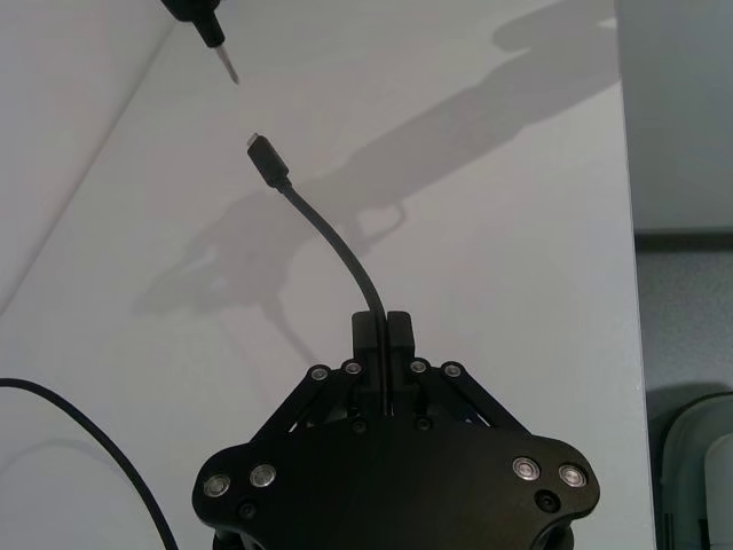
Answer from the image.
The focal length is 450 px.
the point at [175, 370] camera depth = 12 inches.
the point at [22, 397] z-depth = 14 inches.
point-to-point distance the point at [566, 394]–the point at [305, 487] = 7 inches.
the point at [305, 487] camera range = 4 inches.
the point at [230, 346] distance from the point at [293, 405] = 7 inches.
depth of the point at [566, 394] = 9 inches.
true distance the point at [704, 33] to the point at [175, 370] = 38 inches.
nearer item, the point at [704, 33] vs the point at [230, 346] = The point at [230, 346].
